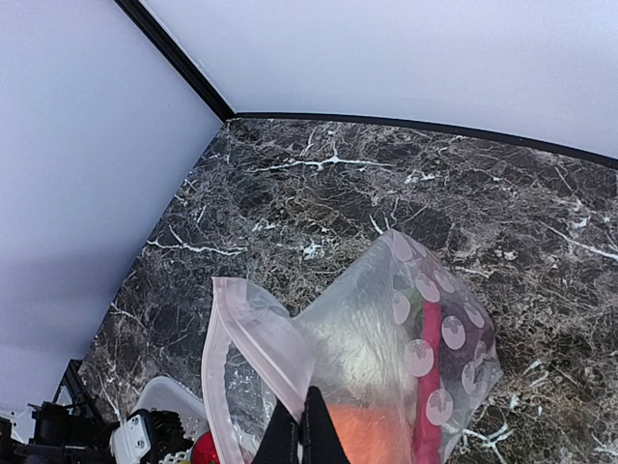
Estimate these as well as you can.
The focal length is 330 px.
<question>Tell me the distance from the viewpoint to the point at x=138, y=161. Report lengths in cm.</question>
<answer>66.6</answer>
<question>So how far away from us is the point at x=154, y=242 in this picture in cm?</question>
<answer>65.3</answer>
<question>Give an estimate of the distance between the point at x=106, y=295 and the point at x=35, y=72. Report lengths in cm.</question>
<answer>50.9</answer>
